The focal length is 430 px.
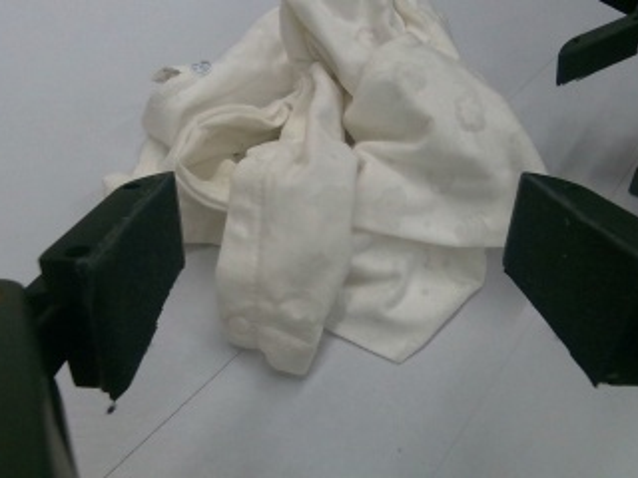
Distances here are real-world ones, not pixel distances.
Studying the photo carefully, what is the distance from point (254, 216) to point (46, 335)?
0.109m

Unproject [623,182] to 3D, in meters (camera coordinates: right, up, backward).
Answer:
(0.202, 0.038, -0.286)

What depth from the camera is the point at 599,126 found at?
12.28 inches

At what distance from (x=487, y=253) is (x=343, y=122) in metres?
0.108

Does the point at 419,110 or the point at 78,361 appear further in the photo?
the point at 419,110

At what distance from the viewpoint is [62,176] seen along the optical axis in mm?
218

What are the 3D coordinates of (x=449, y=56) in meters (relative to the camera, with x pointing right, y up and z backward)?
(0.062, 0.087, -0.205)

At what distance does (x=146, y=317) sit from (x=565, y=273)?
0.275 ft

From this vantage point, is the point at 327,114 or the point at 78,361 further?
the point at 327,114

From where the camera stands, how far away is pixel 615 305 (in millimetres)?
75

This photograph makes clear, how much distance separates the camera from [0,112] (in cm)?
23.2

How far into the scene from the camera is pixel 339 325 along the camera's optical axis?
20.1 cm

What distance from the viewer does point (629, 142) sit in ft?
1.009

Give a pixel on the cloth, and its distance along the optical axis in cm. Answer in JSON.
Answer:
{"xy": [341, 188], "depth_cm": 17.3}

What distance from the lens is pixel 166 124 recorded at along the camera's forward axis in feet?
0.723

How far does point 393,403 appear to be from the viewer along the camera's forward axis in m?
0.187

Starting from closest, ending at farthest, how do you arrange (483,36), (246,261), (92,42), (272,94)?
(246,261)
(272,94)
(92,42)
(483,36)

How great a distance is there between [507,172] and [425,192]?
3.6 cm
